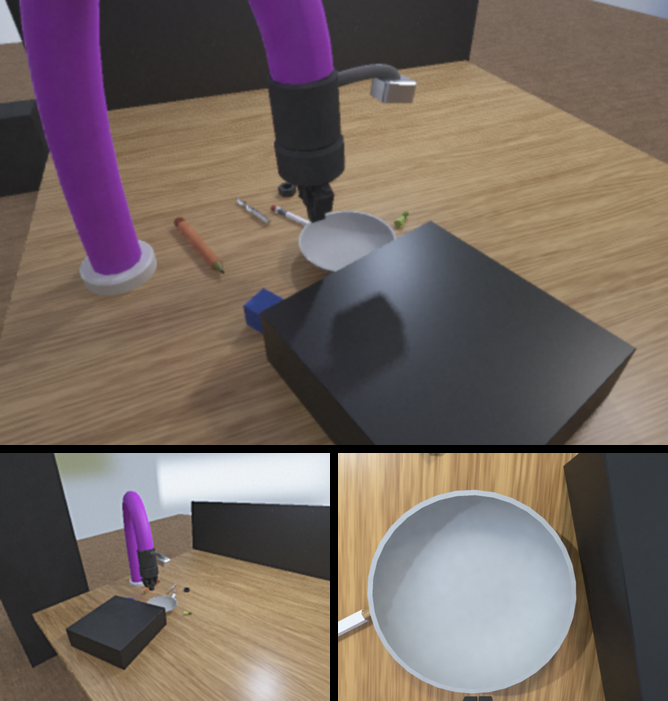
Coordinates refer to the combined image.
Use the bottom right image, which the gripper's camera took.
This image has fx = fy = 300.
[request] How far away from the viewer does the spot at pixel (500, 504) sit? Report lengths in m.
[reply] About 0.185 metres.
[request] How far away from the viewer does the spot at pixel (586, 580) sit? Report lengths in m.
[reply] About 0.213 metres.
[request] How far away from the viewer does the bowl near (471, 591) sit? Report lengths in m.
[reply] About 0.215 metres.
[request] How far away from the viewer does the spot at pixel (444, 507) sit? Report lengths in m.
[reply] About 0.187 metres.
[request] How far away from the viewer does the spot at pixel (640, 552) sit? Report lengths in m.
[reply] About 0.142 metres.
[request] How far away from the viewer does the spot at pixel (500, 583) sit? Report lengths in m.
[reply] About 0.215 metres.
[request] Guess how far the spot at pixel (609, 456) is from the lens. Report lengths in m.
[reply] About 0.135 metres.
[request] What's the distance to the spot at pixel (496, 501) from the camera position? Report lengths in m.
[reply] About 0.183 metres.
